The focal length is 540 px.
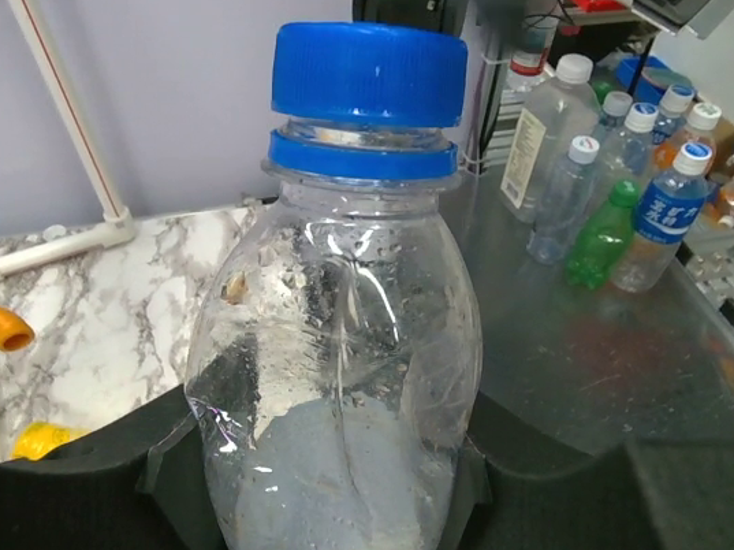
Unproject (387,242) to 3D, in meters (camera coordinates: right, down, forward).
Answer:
(0.003, -0.005, 0.080)

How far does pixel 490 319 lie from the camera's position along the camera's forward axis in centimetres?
68.1

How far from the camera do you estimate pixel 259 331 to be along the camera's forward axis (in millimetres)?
83

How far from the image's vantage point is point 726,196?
1222 mm

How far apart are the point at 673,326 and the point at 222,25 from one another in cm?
68.3

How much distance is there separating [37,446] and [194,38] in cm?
49.4

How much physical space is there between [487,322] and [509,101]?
486mm

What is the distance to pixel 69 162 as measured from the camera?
2.393 ft

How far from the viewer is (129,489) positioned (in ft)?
0.22

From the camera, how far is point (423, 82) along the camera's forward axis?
74mm

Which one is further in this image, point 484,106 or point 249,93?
point 484,106

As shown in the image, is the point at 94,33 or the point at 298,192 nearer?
the point at 298,192

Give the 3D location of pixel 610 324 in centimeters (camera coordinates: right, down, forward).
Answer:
(31.0, 6.4, 68.3)

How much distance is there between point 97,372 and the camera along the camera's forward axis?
61.2cm

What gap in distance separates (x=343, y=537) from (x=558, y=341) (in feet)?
2.07

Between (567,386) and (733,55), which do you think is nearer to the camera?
(567,386)

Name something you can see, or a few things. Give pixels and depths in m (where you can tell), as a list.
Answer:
- clear bottle (342, 402)
- blue cap (368, 75): 0.072 m

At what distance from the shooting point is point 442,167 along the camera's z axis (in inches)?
3.27
